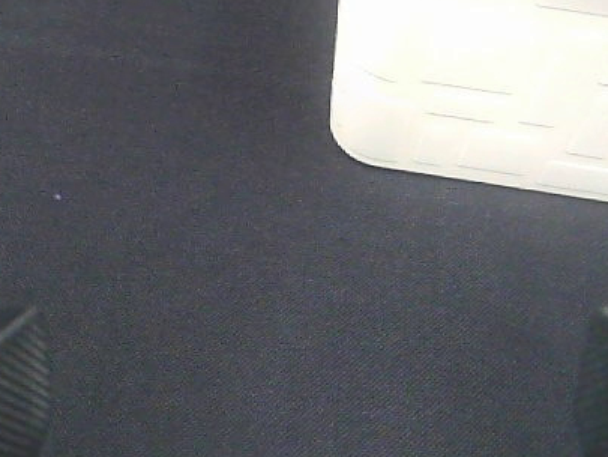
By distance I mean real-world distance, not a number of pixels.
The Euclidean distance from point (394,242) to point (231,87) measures 14.7 centimetres.
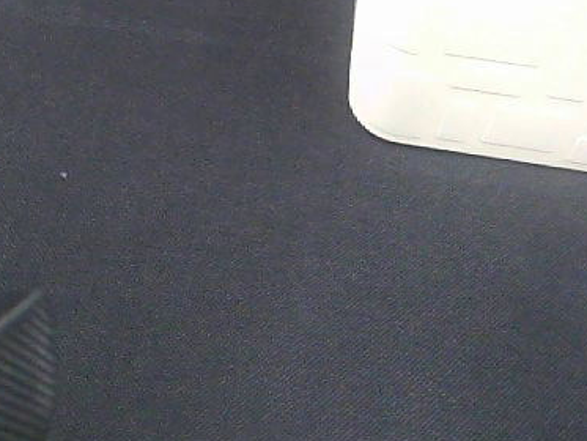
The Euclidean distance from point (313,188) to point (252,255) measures 5.3 centimetres.
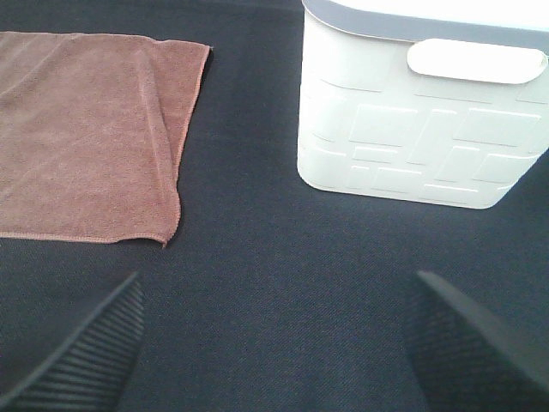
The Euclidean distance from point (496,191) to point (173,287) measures 30.9 centimetres.
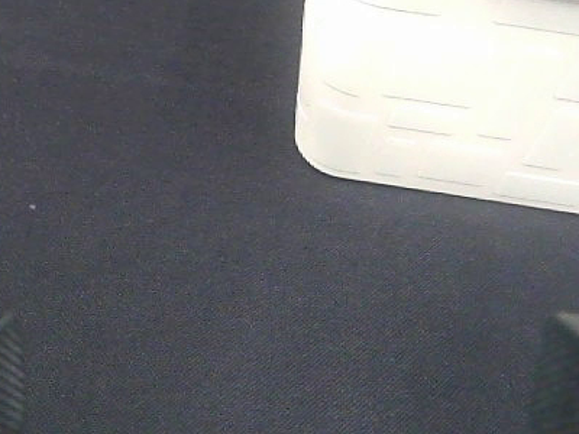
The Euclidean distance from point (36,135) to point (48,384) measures 16.2 centimetres.
